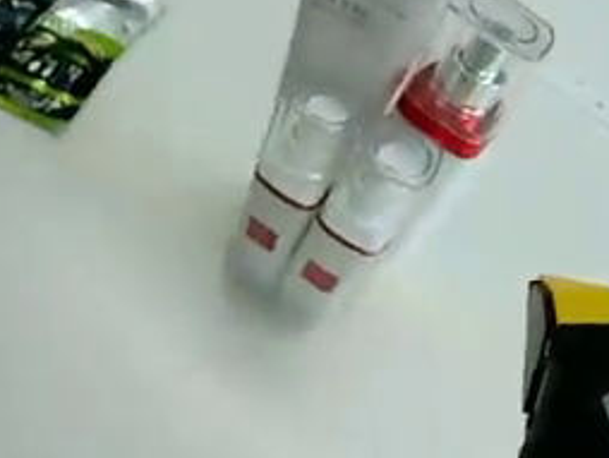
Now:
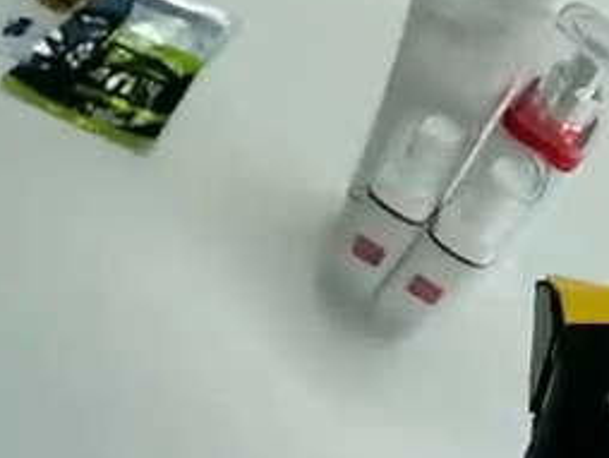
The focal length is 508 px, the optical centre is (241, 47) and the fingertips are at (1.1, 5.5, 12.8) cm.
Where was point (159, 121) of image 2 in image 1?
[75, 104]
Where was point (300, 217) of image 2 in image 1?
[211, 201]
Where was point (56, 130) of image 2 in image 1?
out of view
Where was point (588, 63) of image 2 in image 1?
[487, 45]
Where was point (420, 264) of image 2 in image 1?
[313, 251]
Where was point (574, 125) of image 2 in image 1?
[474, 110]
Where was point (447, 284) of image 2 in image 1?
[340, 271]
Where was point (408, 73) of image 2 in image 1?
[303, 53]
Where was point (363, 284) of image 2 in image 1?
[263, 269]
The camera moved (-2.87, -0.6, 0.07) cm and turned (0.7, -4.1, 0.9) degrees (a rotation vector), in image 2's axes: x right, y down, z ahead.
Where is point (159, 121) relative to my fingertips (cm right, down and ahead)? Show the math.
In image 1: (75, 104)
Lens distortion: too large to triangulate
Depth by eye ~ 31.1 cm
Right of the camera ~ -5.1 cm
Down from the camera ~ 4.7 cm
From the fingertips = (right, down, depth) - fingertips = (-5.1, 4.7, 31.1) - (1.1, 5.5, 12.8) = (-6.2, -0.8, 18.3) cm
Would closing now pinch that exact spot? no
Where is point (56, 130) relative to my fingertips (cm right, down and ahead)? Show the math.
In image 1: out of view, so can't triangulate
Depth by eye ~ 29.6 cm
Right of the camera ~ -11.4 cm
Down from the camera ~ 5.2 cm
From the fingertips = (right, down, depth) - fingertips = (-11.4, 5.2, 29.6) - (1.1, 5.5, 12.8) = (-12.5, -0.3, 16.8) cm
Would closing now pinch that exact spot? no
